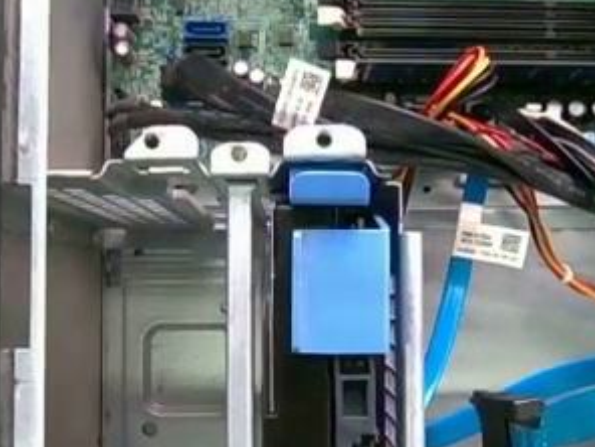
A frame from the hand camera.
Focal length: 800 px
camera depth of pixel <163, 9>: 0.314 m
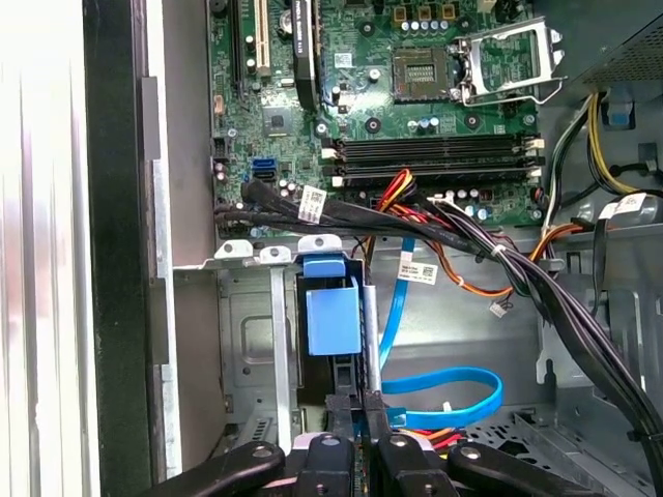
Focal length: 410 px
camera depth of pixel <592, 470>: 0.226 m
